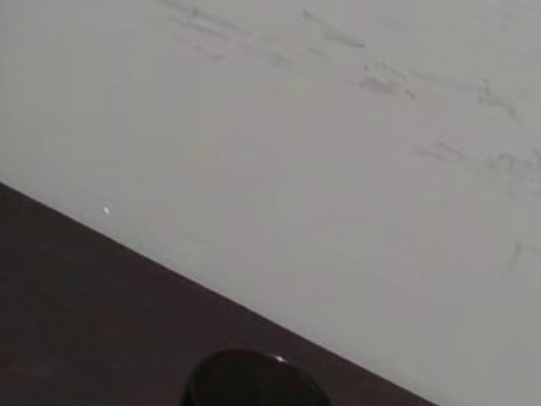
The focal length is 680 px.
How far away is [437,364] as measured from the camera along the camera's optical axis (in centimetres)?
42.8

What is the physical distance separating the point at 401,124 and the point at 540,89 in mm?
79

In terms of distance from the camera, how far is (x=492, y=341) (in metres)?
0.412

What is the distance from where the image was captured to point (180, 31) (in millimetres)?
430

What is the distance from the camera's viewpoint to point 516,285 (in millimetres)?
398

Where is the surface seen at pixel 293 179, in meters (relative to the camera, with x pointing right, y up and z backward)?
(0.015, 0.015, -0.429)

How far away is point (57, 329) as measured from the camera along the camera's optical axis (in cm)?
37.1

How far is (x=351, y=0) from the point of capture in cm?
38.9

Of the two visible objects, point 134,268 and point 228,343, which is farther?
point 134,268

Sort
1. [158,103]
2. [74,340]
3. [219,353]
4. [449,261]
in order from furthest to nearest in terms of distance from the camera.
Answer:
[158,103], [449,261], [74,340], [219,353]

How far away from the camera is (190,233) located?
467 mm

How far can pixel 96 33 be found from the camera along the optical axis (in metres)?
0.451

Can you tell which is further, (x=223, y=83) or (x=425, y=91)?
(x=223, y=83)

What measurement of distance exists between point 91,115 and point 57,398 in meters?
0.210

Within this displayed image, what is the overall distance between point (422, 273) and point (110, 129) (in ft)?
0.748

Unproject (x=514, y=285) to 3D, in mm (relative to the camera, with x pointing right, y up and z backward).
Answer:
(148, -50, -398)

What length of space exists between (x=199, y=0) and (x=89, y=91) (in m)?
0.101

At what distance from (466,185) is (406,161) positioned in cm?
3.8

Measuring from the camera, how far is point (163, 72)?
44.2 cm

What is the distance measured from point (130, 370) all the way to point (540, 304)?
24.3 centimetres

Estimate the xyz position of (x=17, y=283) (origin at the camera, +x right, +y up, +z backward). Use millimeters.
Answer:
(-146, -47, -399)

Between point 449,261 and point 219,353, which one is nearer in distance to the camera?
point 219,353

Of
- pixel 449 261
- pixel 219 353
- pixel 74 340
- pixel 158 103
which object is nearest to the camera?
pixel 219 353
